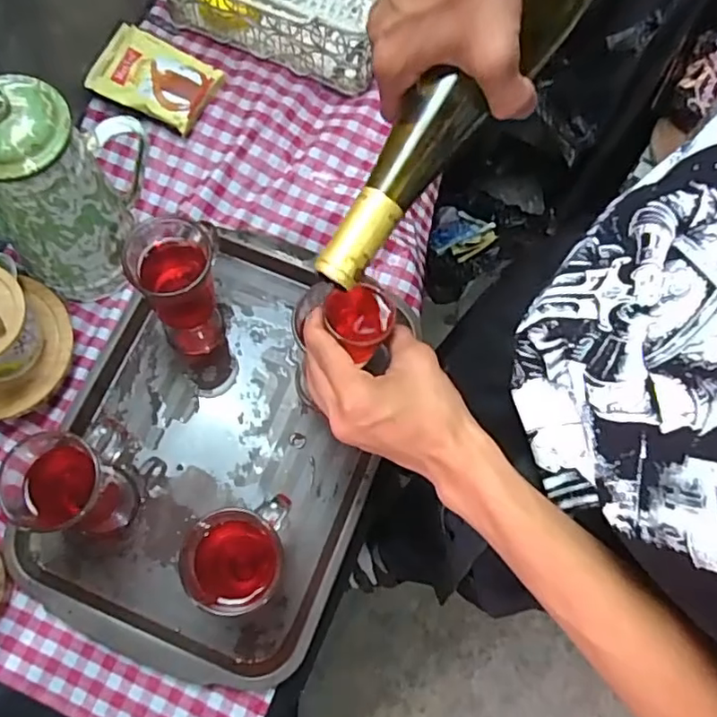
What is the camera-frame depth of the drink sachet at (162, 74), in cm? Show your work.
Edges: (101, 53), (204, 108)
Actual size across the view ≈ 12.9 cm
Apparent size = √((204 - 101)² + (108 - 53)²) = 117 px
Focal length ≈ 560 px
Depth = focal length · actual size / apparent size = 560 · 12.9 / 117 = 61.7 cm
